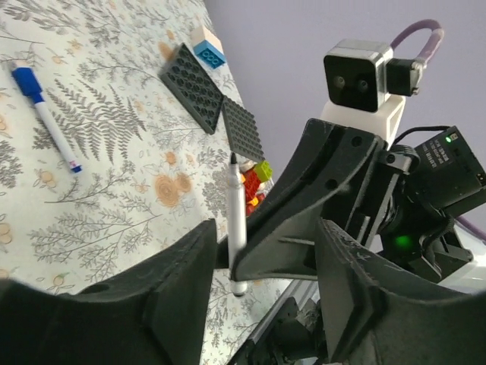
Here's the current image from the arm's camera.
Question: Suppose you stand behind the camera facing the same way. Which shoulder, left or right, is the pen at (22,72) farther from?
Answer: right

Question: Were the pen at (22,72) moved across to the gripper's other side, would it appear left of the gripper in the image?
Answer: no

